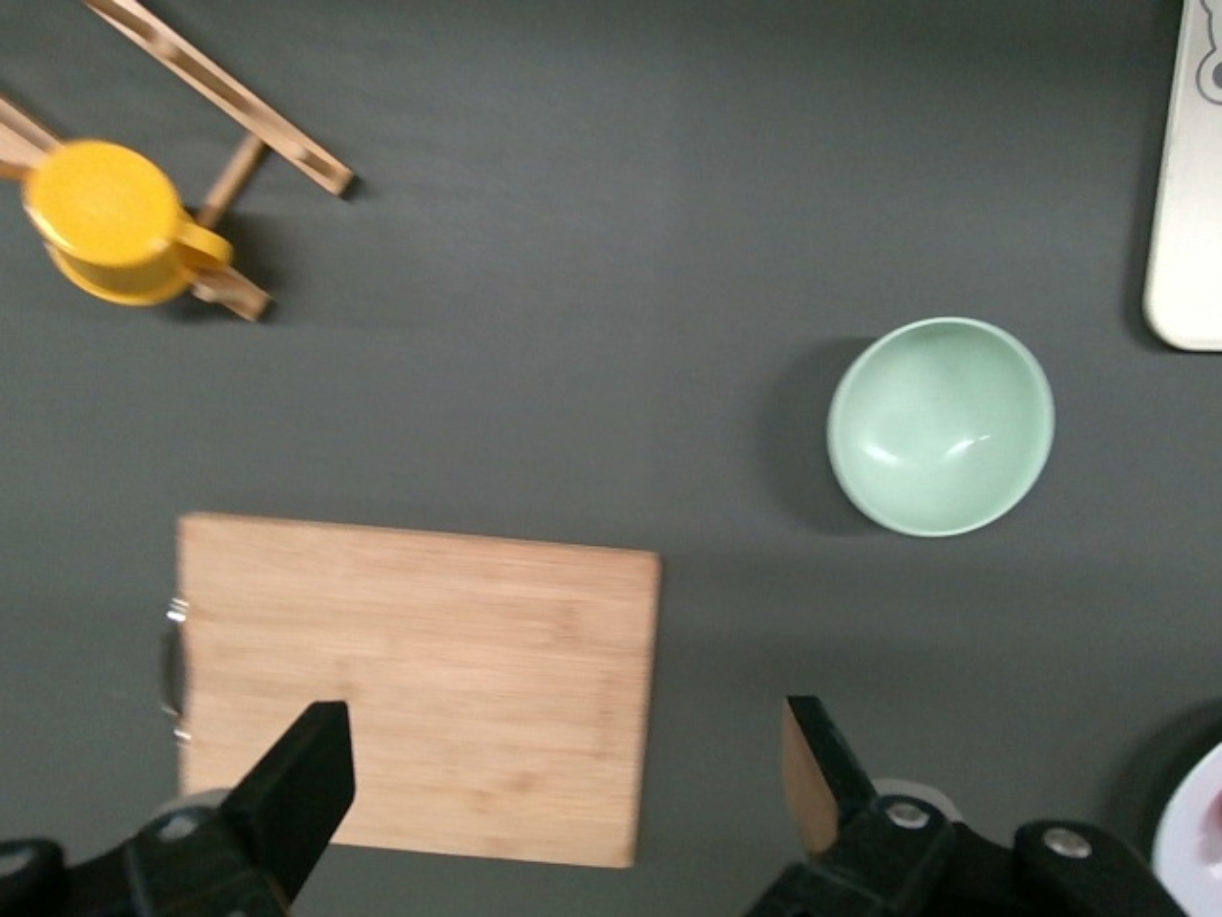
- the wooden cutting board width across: 0.331m.
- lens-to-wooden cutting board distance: 0.519m.
